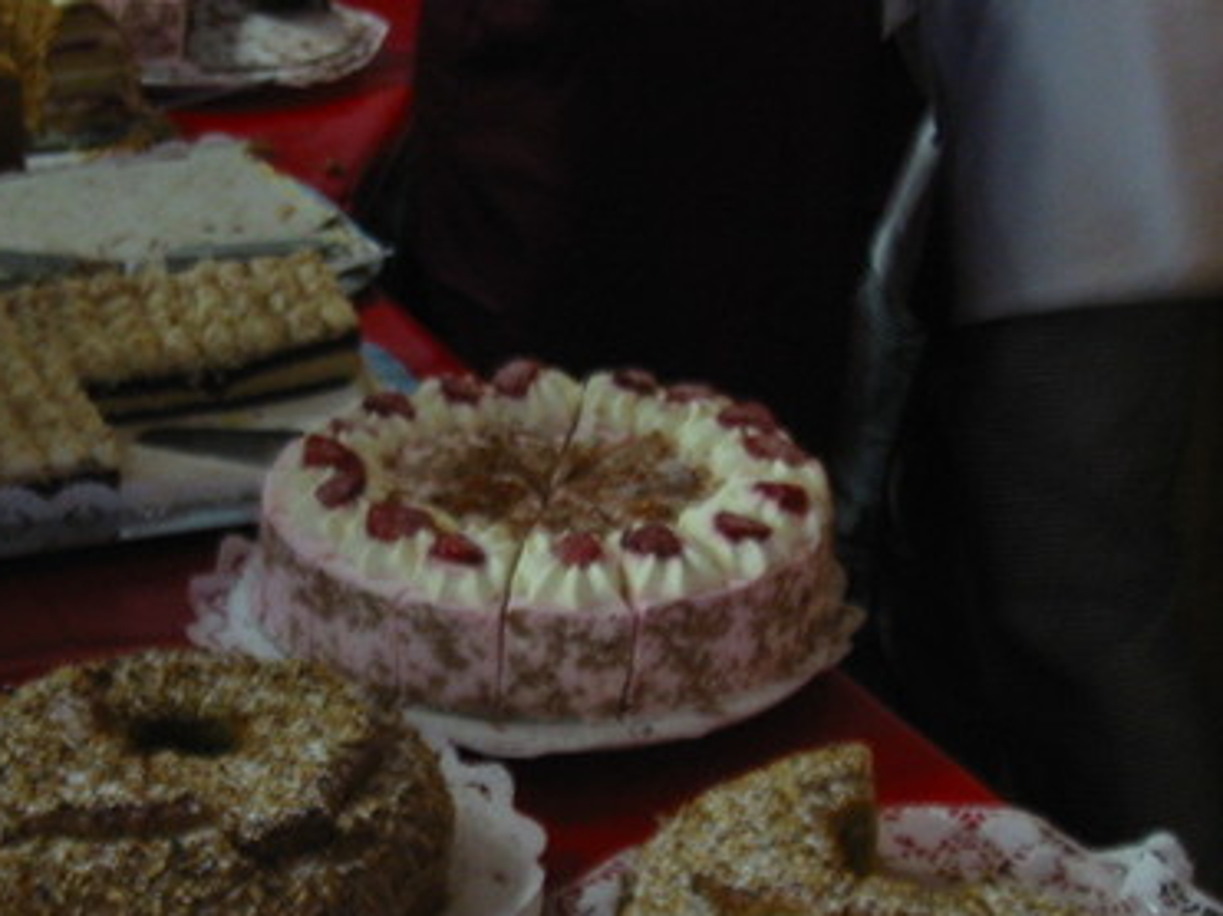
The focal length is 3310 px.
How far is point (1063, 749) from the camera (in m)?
2.139
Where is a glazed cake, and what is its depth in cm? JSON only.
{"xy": [11, 380], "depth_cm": 190.6}
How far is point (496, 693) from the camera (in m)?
1.591
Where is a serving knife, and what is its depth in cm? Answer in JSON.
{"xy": [173, 258], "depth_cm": 214.6}
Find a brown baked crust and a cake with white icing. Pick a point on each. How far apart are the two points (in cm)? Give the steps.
Brown baked crust: at (179, 835), depth ≈ 140.8 cm
Cake with white icing: at (555, 548), depth ≈ 160.2 cm
Offset across the image ≈ 21.2 cm
Depth offset = 160.2 - 140.8 = 19.4 cm
Total distance = √(offset across the image² + depth offset²) = √(21.2² + 19.4²) = 28.7 cm
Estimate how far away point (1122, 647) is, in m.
2.095
